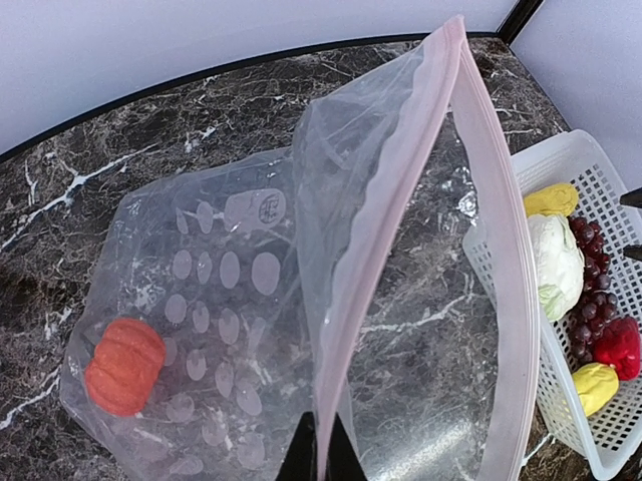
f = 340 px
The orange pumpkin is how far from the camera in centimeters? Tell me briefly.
I'd say 22.5 centimeters.
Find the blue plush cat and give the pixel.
I can't spot any blue plush cat.
